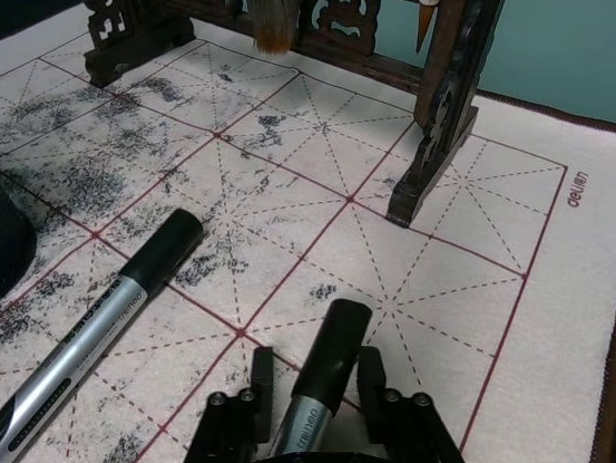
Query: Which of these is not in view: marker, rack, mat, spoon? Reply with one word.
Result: Spoon
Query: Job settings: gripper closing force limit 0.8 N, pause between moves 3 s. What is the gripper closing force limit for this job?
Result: 0.8 N
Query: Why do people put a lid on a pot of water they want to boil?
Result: The lid keeps heat in, so the water boils sooner.
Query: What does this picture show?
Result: A gripper is around the capped end of a marker over a white mat with red grid lines and ink smudges, with another marker and a dark wooden rack nearby.
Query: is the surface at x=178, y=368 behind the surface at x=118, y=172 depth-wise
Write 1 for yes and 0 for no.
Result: 0
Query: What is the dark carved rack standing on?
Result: It is standing on the white mat with the grid lines.
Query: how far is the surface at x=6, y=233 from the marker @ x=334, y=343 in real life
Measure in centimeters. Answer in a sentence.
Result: They're about 16.4cm apart.
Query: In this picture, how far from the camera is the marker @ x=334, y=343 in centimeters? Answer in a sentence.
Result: The marker @ x=334, y=343 sits about 17.8cm away.
